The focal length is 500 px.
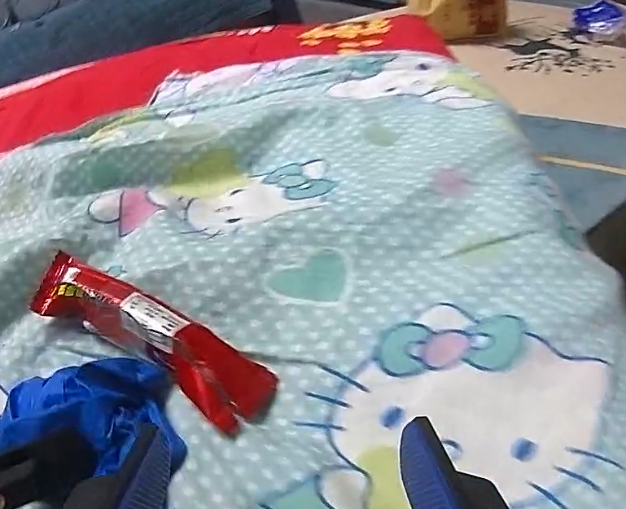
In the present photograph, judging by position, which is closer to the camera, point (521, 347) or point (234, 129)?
point (521, 347)

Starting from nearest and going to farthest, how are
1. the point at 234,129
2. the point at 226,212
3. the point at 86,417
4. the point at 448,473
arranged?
the point at 448,473 → the point at 86,417 → the point at 226,212 → the point at 234,129

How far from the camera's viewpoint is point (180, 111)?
34.5 cm

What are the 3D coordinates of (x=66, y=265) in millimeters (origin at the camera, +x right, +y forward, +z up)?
(-104, 195, -3)

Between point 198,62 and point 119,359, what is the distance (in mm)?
342

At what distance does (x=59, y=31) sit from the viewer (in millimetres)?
1563

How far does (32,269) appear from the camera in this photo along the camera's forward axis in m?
0.209

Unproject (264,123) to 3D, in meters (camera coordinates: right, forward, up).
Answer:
(-0.027, 0.278, 0.075)

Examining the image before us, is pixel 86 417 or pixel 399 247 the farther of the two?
pixel 399 247

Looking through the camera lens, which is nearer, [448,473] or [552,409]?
[448,473]

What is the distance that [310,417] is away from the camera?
16.0 centimetres

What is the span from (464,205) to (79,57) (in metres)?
1.761

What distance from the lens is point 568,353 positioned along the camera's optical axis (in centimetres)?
15.9

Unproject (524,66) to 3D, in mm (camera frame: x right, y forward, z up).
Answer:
(351, 742, 319)

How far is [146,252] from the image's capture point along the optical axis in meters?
0.206

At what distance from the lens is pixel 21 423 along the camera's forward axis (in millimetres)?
139

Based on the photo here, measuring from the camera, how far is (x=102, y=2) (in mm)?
1658

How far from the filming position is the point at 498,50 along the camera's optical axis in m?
0.795

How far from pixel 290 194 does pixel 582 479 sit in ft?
0.584

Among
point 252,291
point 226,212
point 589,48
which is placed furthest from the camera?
point 589,48

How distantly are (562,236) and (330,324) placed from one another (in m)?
0.112

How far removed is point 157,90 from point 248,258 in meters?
0.263

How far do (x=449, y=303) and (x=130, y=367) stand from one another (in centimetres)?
11.8
